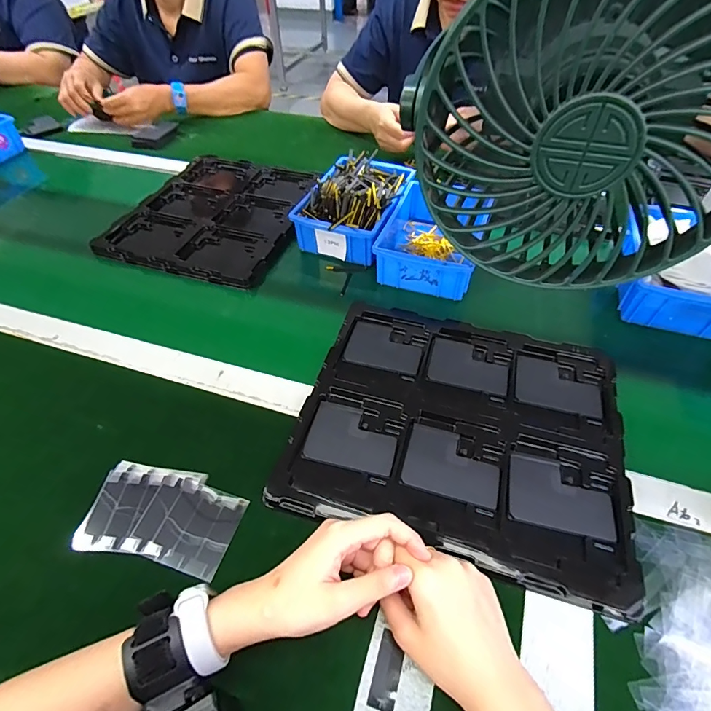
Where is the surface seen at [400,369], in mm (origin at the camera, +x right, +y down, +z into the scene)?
(53, 17, 484)

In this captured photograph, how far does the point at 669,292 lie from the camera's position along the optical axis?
0.493 m

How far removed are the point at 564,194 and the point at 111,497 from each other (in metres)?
0.434

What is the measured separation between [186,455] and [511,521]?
0.320 m

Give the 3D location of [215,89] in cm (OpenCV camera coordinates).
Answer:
(-33.8, -63.9, 98.6)

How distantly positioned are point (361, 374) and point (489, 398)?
145 mm

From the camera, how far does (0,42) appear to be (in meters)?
1.213

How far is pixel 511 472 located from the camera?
39.5cm

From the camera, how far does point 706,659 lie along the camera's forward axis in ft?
1.005

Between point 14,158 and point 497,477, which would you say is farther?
point 14,158

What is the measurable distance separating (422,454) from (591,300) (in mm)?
342

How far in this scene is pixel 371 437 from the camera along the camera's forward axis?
0.424m

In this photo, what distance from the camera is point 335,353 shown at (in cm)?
49.4

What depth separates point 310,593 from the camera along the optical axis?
28.2cm

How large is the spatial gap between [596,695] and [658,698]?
44mm

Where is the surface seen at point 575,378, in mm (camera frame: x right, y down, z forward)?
(254, 27, 474)

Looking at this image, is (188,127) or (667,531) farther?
(188,127)

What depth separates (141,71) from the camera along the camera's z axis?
1172 mm

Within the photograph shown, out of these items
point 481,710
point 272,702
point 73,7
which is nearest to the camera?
point 481,710

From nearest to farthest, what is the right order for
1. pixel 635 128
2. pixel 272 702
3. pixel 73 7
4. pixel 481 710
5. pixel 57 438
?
pixel 635 128 < pixel 481 710 < pixel 272 702 < pixel 57 438 < pixel 73 7

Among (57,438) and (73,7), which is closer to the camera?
(57,438)

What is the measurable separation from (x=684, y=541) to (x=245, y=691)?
1.266ft

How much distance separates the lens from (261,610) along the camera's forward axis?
27.8cm
